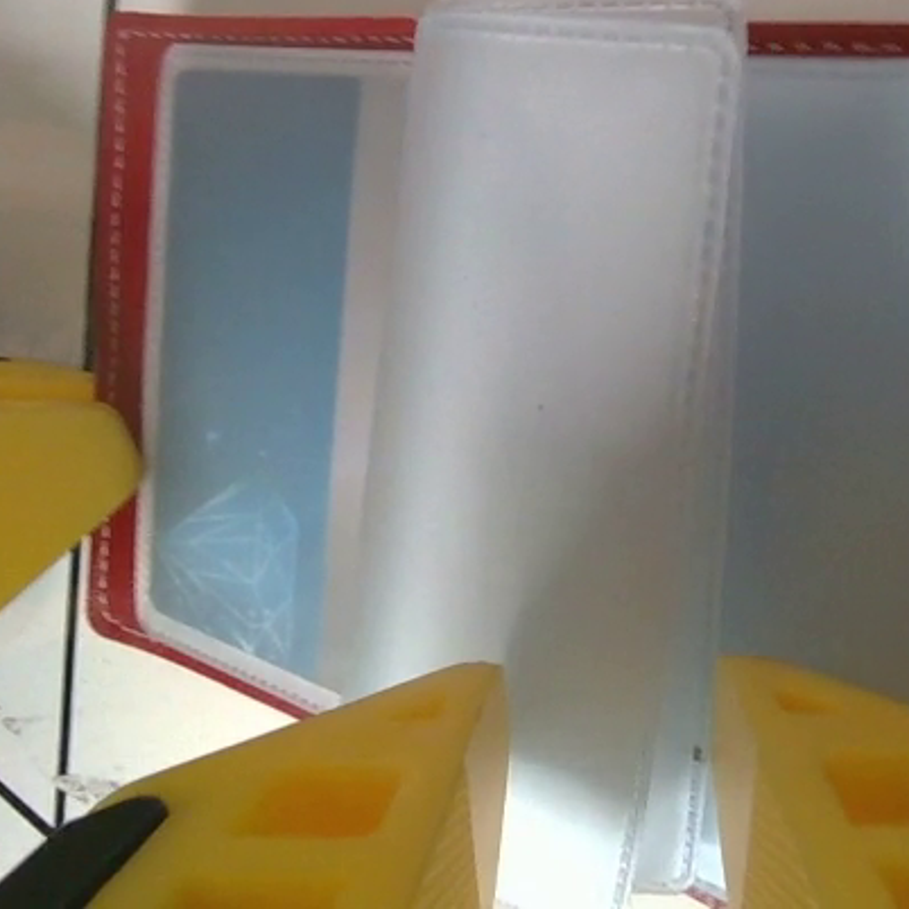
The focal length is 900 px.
gripper-frame offset to the pale blue credit card seen at x=263, y=324?

Left 0.05 m, up 0.02 m, forward 0.05 m.

